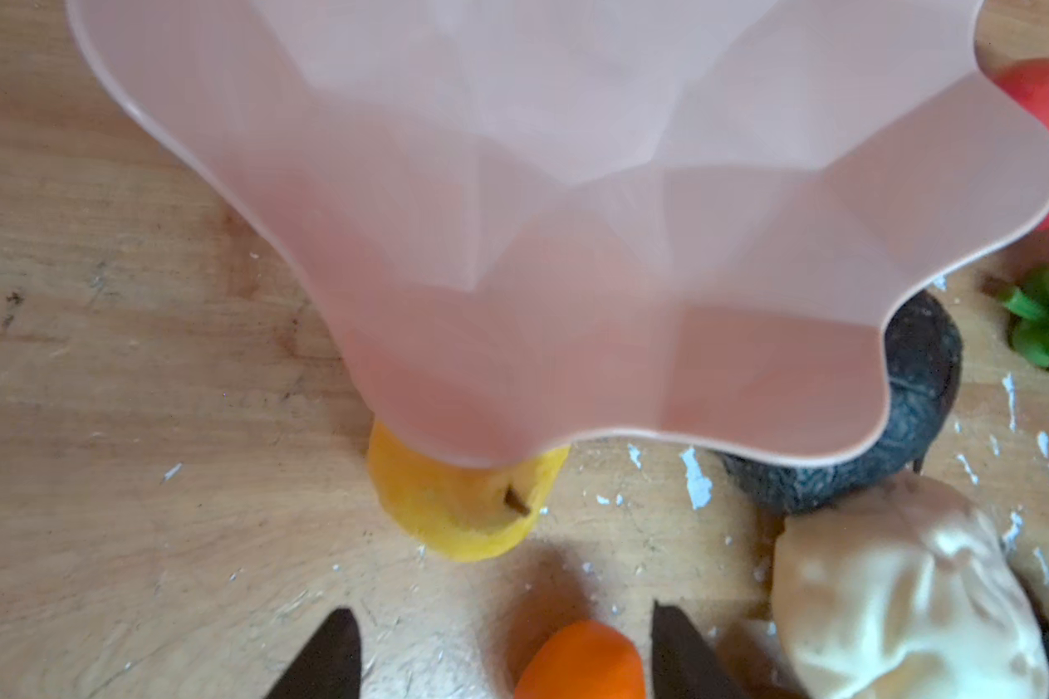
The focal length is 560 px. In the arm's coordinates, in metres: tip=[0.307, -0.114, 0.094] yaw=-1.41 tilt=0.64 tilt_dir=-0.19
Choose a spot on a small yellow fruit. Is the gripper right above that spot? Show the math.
Small yellow fruit: pixel (468, 510)
Going straight down, the gripper lands at: (452, 562)
Gap right in the image ≈ 0.000 m
Gap up in the image ≈ 0.014 m
Image right, in the arm's axes = (cos(yaw), sin(yaw)) = (cos(-1.41), sin(-1.41)) = (0.160, -0.987)
Image up, in the arm's axes = (-sin(yaw), cos(yaw)) = (0.987, 0.160)
Move = gap right × image right + gap up × image up = 0.000 × (0.160, -0.987) + 0.014 × (0.987, 0.160) = (0.014, 0.002) m
Target = tip + move = (0.307, -0.114) + (0.014, 0.002) = (0.321, -0.112) m
Length of the move = √(0.014² + 0.002²) = 0.014 m
Lined up (within 0.02 m)? 0.014 < 0.02, so yes
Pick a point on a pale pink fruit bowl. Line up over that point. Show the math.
Pale pink fruit bowl: pixel (590, 102)
Going straight down, the gripper lands at: (452, 562)
Gap right in the image ≈ 0.051 m
Gap up in the image ≈ 0.133 m
Image right, in the arm's axes = (cos(yaw), sin(yaw)) = (cos(-1.41), sin(-1.41)) = (0.160, -0.987)
Image up, in the arm's axes = (-sin(yaw), cos(yaw)) = (0.987, 0.160)
Move = gap right × image right + gap up × image up = 0.051 × (0.160, -0.987) + 0.133 × (0.987, 0.160) = (0.139, -0.029) m
Target = tip + move = (0.307, -0.114) + (0.139, -0.029) = (0.446, -0.143) m
Length of the move = √(0.139² + (-0.029)²) = 0.142 m
Lined up already (within 0.02 m)? 0.142 ≥ 0.02, so no
